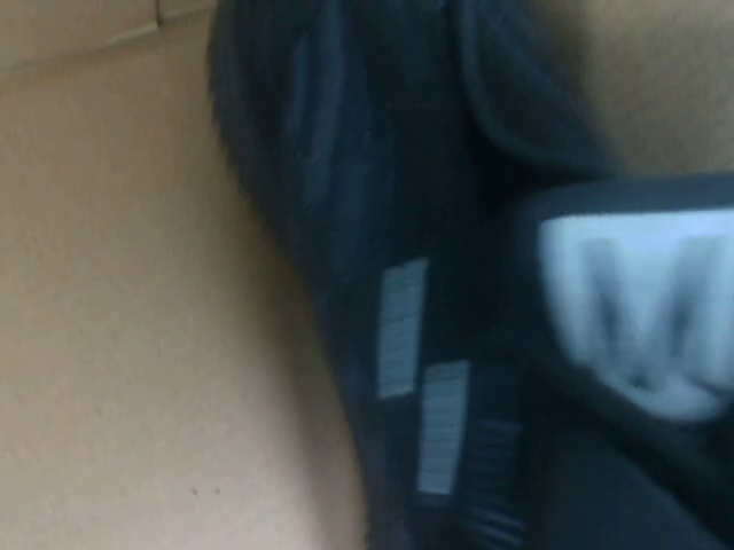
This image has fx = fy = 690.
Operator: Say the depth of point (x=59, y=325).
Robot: ~198 millimetres
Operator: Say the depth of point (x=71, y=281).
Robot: ~202 millimetres
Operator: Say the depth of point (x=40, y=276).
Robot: ~199 millimetres
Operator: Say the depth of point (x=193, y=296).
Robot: ~210 millimetres
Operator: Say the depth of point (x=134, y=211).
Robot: ~211 millimetres
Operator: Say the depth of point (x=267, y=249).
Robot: ~220 millimetres
